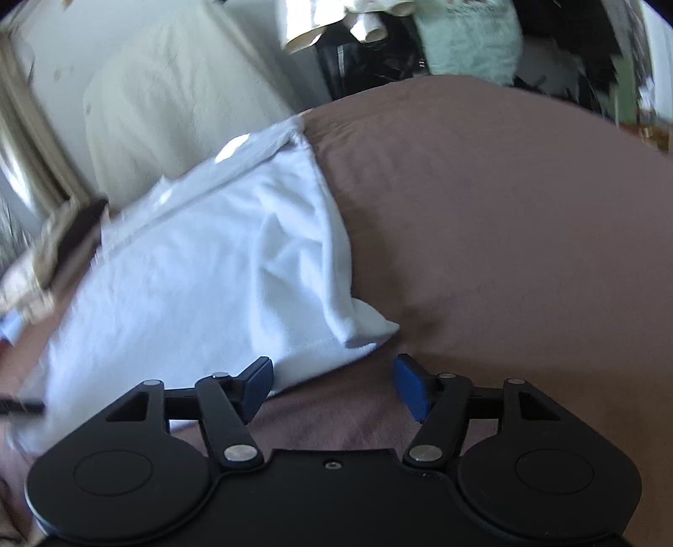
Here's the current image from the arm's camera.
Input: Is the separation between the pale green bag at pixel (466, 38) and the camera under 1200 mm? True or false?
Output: true
